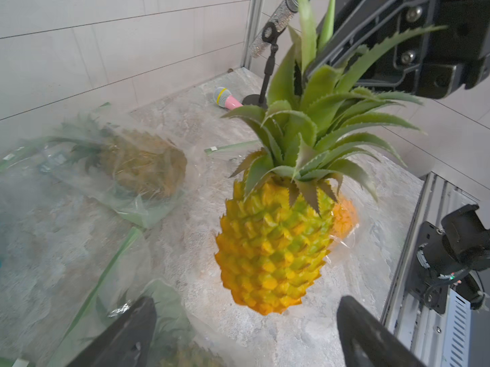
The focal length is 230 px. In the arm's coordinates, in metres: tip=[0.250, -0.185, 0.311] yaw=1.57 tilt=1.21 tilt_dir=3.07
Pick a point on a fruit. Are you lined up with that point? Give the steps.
Fruit: pixel (277, 243)
Where the gripper would land, going straight down: (211, 365)
Error right in the picture ≈ 0.029 m
Error up in the picture ≈ 0.049 m
Picture right, in the arm's axes = (cos(yaw), sin(yaw)) = (cos(1.57), sin(1.57)) = (0.001, 1.000)
Picture up, in the arm's axes = (-sin(yaw), cos(yaw)) = (-1.000, 0.001)
Move = error right × picture right + error up × picture up = 0.029 × (0.001, 1.000) + 0.049 × (-1.000, 0.001) = (-0.049, 0.029) m
Target = tip + move = (0.250, -0.185) + (-0.049, 0.029) = (0.201, -0.156) m
Distance to move = √((-0.049)² + 0.029²) = 0.057 m
Lined up (within 0.02 m)? 0.057 ≥ 0.02, so no
